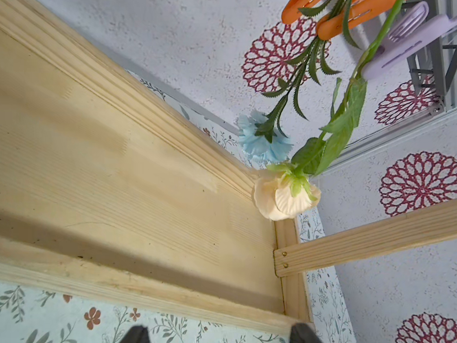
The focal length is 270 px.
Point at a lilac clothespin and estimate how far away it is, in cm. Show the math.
Pixel: (406, 39)
Edges: (408, 11), (428, 43)
Size in the image = √((428 − 408)² + (43 − 11)²) = 38 px
True size ≈ 2.5 cm
Depth = focal length × true size ÷ size in the image = 270 × 2.5 ÷ 38 = 17.8 cm
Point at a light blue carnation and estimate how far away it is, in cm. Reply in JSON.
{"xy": [268, 152], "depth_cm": 29.7}
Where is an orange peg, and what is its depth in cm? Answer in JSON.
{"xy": [363, 10], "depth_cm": 21.1}
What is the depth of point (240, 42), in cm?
46.5
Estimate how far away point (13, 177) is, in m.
0.24
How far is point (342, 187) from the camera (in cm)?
89.5
